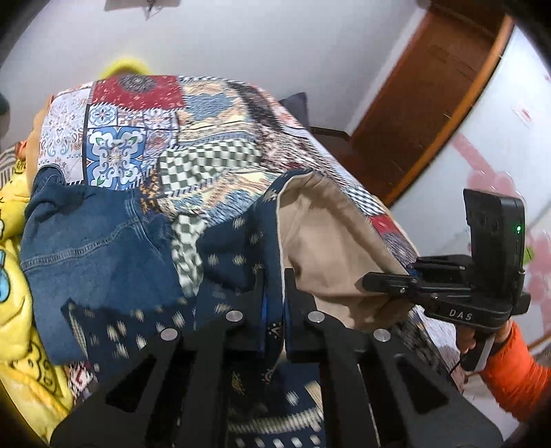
Check whether the point at (114,170) lies at a greater depth than the point at (263,54).
no
Taking depth into account, what's the distance between the point at (114,170) and the point at (348,128)? I need it in centimetres.
231.7
Guess how far the point at (152,88) is from the lens. I need it in centimetres.
38.2
For this image, determine the depth of the point at (131,293). I need it in centimetres.
18.6
At what distance from the camera does the point at (236,85) appear? I need it in centimetres.
54.1
Which sits further from the lens, the point at (444,299) or the point at (348,128)?
point at (348,128)
